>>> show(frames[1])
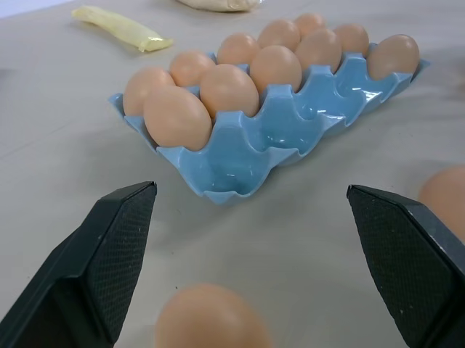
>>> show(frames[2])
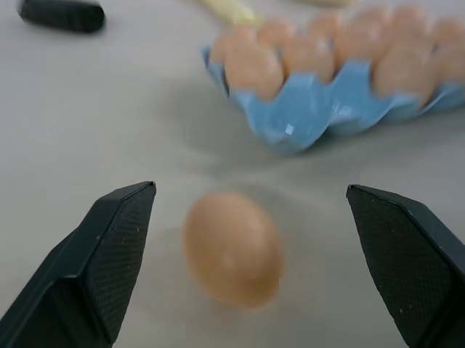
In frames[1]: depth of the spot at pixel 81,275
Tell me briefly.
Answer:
Measured from the camera, the spot at pixel 81,275 is 0.056 meters away.
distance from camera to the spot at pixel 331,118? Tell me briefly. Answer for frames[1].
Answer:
Relative to the camera, the spot at pixel 331,118 sits at a depth of 0.190 meters.
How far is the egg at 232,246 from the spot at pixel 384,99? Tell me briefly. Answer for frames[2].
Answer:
The 3D distance between the egg at 232,246 and the spot at pixel 384,99 comes to 0.151 meters.
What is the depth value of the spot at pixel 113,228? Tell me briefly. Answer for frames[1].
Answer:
In camera coordinates, the spot at pixel 113,228 has a depth of 0.067 meters.
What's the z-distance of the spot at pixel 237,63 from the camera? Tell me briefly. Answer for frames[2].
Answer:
Looking through the camera, the spot at pixel 237,63 is about 0.202 meters away.
